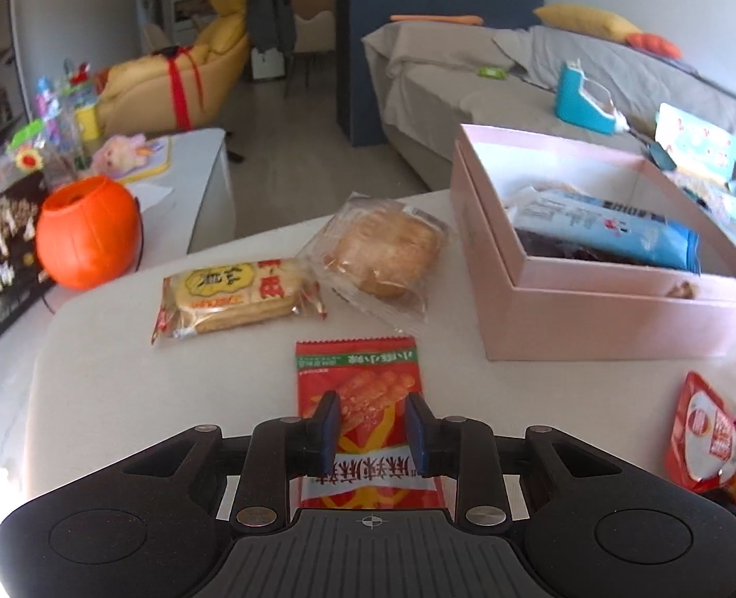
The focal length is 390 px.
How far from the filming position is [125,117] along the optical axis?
3.947 feet

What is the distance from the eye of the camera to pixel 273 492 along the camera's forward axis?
0.220 feet

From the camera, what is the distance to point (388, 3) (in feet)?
4.380

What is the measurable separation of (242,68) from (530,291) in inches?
70.61

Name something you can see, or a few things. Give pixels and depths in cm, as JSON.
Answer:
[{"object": "red stick pack", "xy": [353, 382], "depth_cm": 15.6}, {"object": "cracker pack", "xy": [234, 299], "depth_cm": 20.8}, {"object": "bun", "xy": [384, 253], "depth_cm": 20.7}]

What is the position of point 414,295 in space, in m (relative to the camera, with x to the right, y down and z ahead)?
(0.024, -0.002, 0.203)

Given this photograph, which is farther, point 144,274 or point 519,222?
point 144,274

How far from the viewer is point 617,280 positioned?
159mm

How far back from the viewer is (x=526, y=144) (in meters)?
0.299

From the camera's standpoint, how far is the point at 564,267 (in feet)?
0.516

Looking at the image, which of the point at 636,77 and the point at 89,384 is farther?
the point at 636,77

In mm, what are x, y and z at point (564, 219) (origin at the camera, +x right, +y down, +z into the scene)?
(120, -49, 213)

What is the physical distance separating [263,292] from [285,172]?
1542 mm

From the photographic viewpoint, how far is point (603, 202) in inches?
9.27

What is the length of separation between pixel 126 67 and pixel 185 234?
4.065 feet

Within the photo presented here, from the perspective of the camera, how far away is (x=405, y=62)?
134.0 cm

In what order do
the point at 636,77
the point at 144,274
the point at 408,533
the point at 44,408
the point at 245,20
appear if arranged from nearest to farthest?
the point at 408,533, the point at 44,408, the point at 144,274, the point at 636,77, the point at 245,20

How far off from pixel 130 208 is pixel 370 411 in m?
0.424
